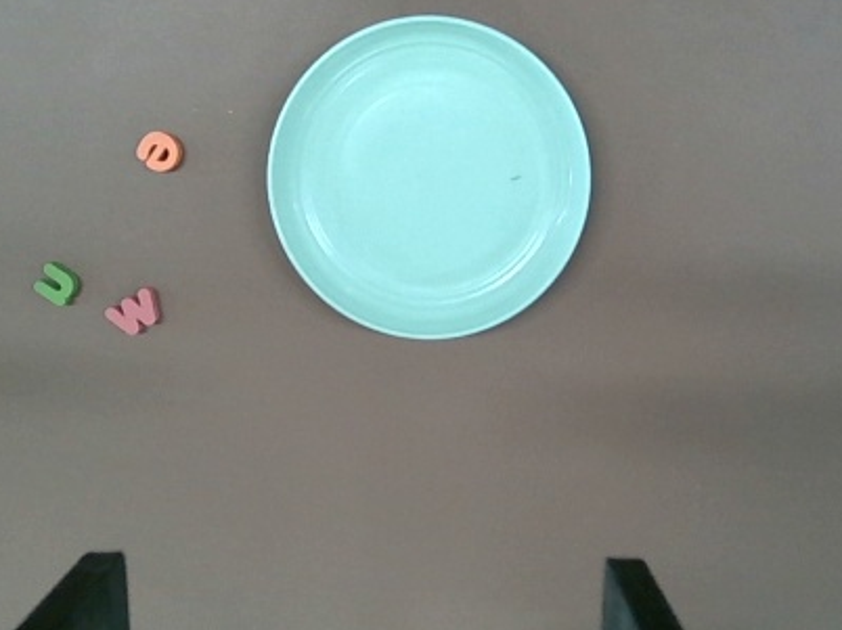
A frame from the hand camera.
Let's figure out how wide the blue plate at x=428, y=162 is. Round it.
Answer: Something like 20 cm.
